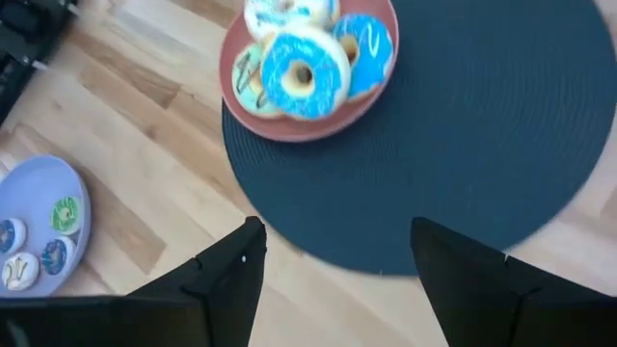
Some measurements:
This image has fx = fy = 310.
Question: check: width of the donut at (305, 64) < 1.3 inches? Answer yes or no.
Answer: no

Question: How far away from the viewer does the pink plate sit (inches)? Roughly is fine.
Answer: 12 inches

